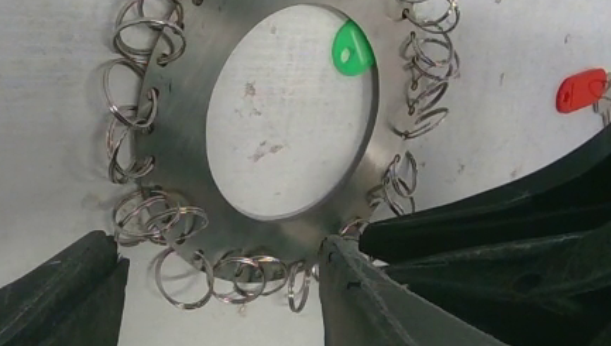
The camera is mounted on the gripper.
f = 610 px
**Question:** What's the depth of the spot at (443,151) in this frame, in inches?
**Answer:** Approx. 12.5 in

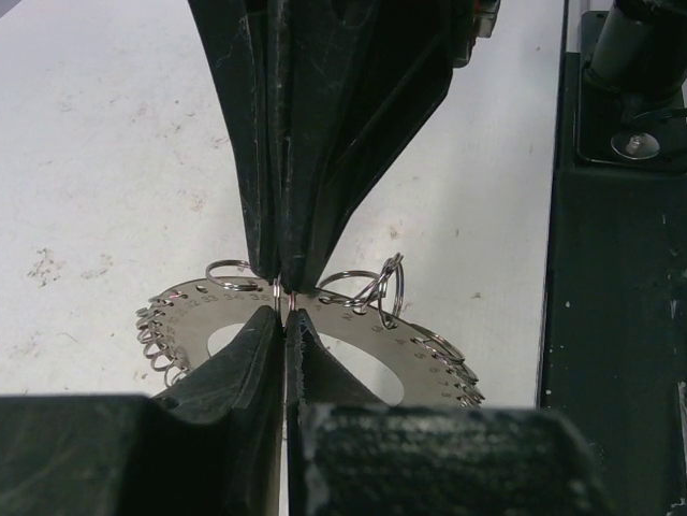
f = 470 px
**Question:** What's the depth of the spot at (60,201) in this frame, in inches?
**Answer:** Approx. 14.8 in

